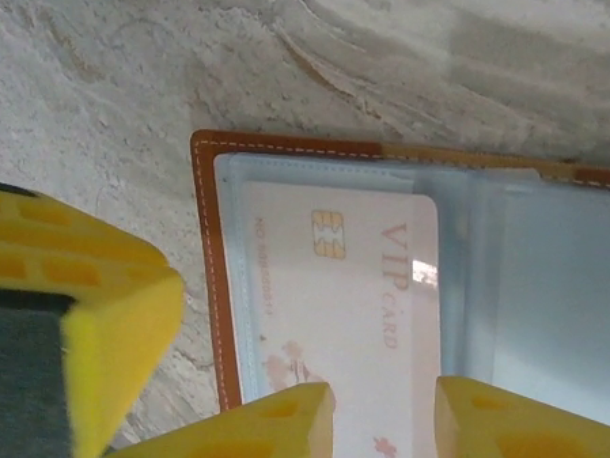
How far in front of the end effector tip, along its axis, is the whitish-pink VIP card near <351, 311>? Roughly is fine.
Answer:
4 cm or so.
